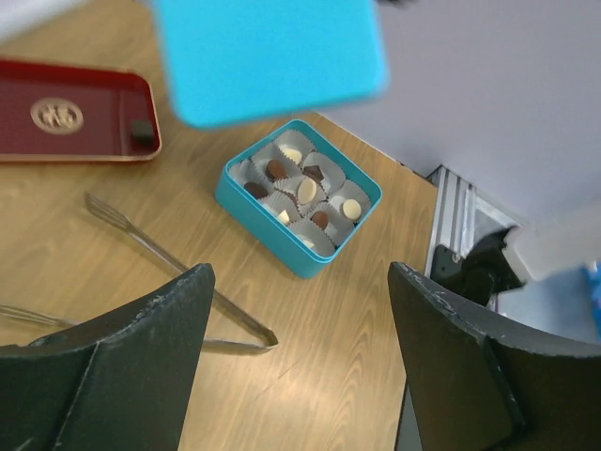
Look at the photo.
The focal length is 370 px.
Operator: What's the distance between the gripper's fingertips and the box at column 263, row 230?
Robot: 33.5 centimetres
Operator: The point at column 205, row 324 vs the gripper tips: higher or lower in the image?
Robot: lower
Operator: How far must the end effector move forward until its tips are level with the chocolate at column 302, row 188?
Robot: 30.2 centimetres
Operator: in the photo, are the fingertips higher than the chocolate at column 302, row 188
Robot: no
